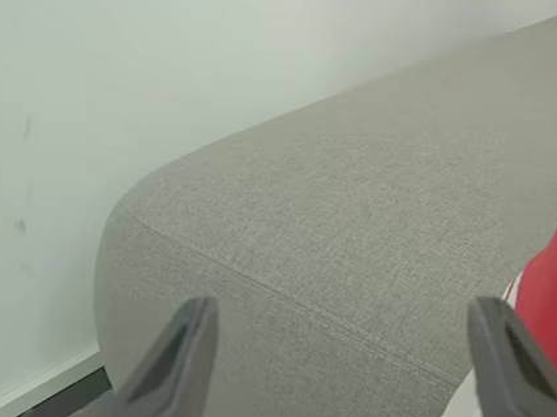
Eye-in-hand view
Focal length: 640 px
**Question:** Which is farther out, the spot at pixel (1,97) or the spot at pixel (423,226)?
**Answer:** the spot at pixel (1,97)

**Question:** If you stretched a string from the spot at pixel (402,248) straight to the spot at pixel (151,163), how long would it be?
**Answer:** 0.389 m

**Question:** Is the spot at pixel (151,163) nearer to the point the photo was taken from than the spot at pixel (402,248)?
**Answer:** no

